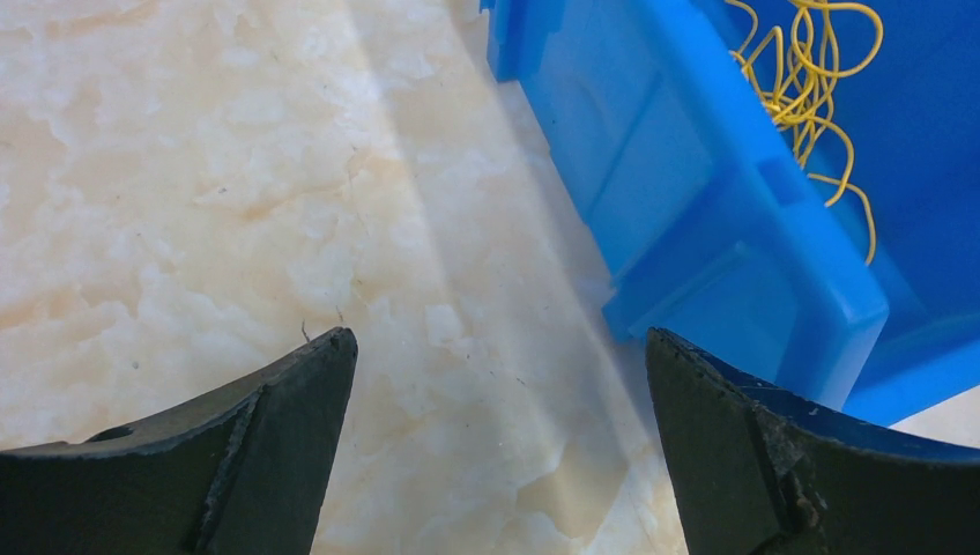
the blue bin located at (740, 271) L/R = right
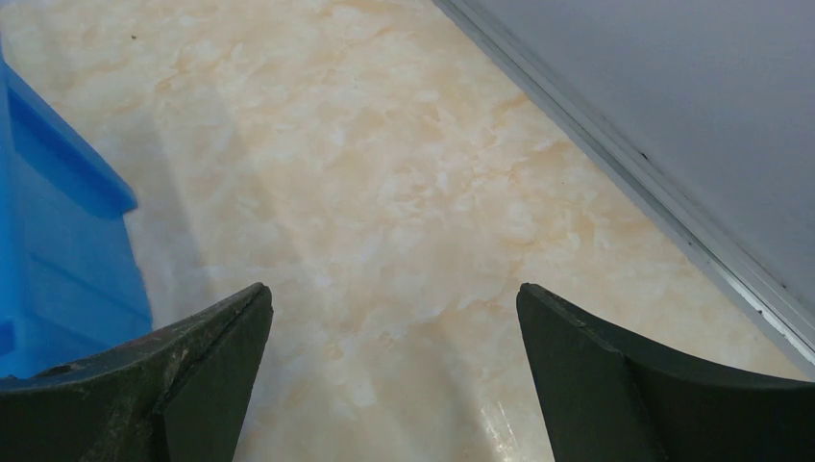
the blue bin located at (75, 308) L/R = left
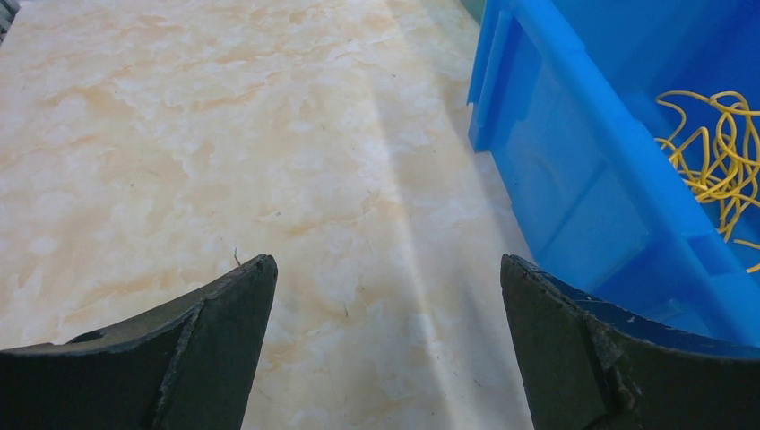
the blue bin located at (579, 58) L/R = right
